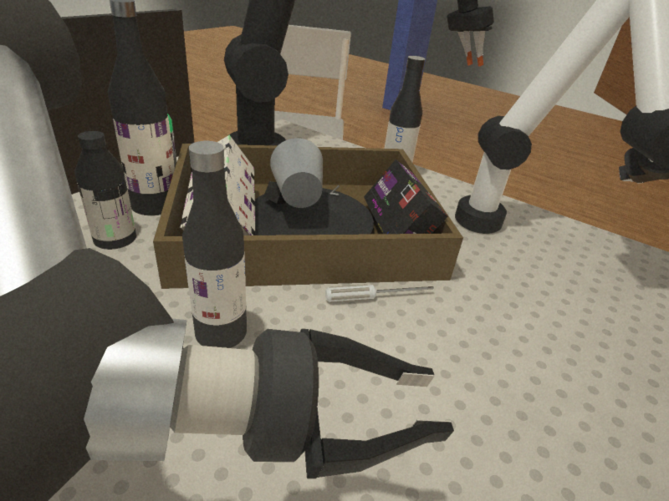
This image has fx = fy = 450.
depth from camera for the box near (403, 203)
(Unit: inches) Approximately 26.4 inches
What is the depth value of the bottle near (104, 194), in inches? Approximately 23.2 inches
Estimate the distance that separates pixel (370, 465) and the box near (403, 203). (Unit: inches) Approximately 18.2 inches
Find the distance between pixel (273, 301) and the camera. (Unit: inches) Approximately 22.9 inches
The bottle near (104, 194) is how far from pixel (480, 132), in inches? Approximately 22.5 inches
Pixel (473, 192) — depth, in inches? Approximately 29.9 inches
